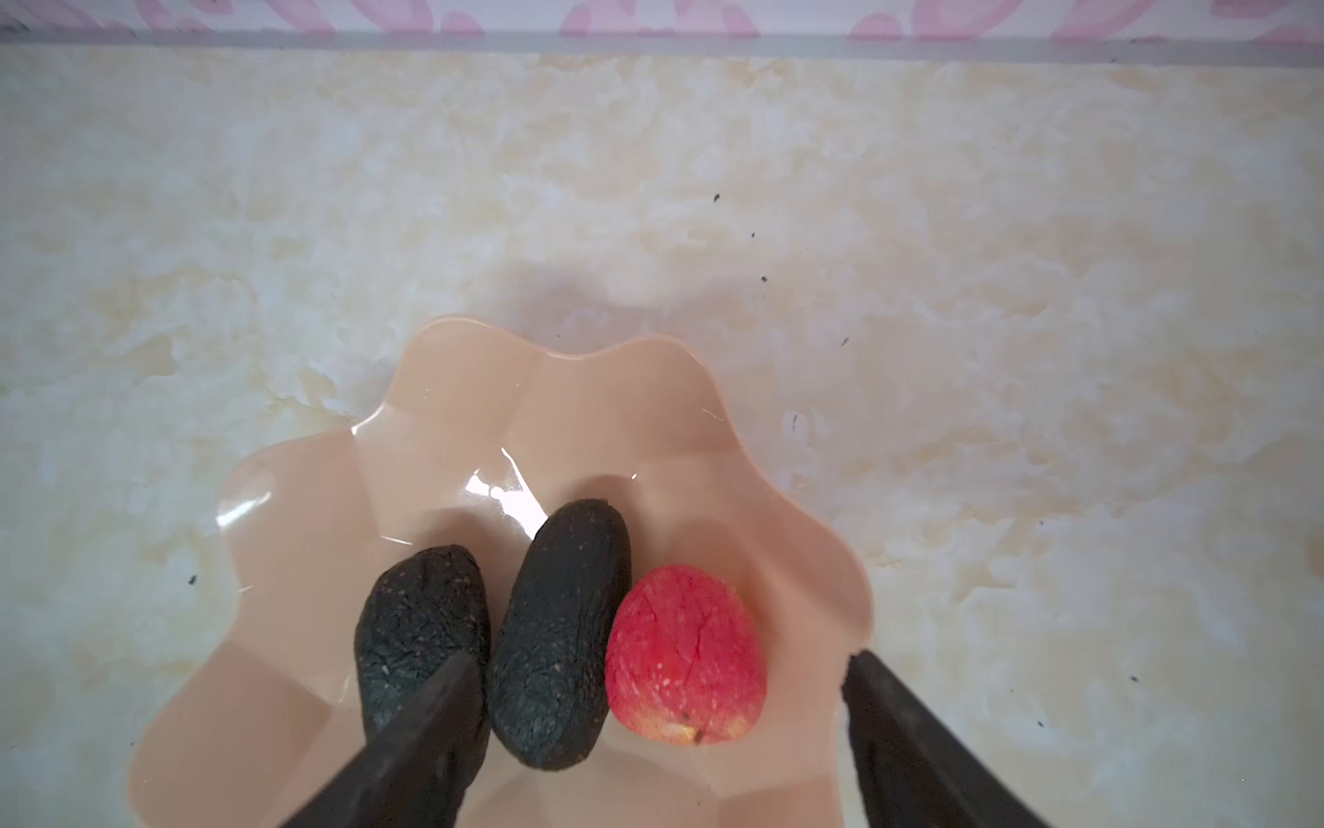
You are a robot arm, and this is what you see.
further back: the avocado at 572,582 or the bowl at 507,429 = The bowl
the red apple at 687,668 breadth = 2.0in
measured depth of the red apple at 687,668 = 5.7in
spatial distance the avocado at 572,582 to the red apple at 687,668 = 2.1in
